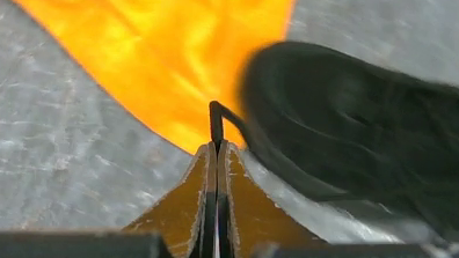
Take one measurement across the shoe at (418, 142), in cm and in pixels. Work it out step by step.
Actual span ≈ 8.7 cm
Edges: (398, 211), (437, 83)
Span in pixels = √((437 - 398)² + (211 - 83)²) = 134 px
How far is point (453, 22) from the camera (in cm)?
41.1
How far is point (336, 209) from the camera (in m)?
0.344
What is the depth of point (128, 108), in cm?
34.8
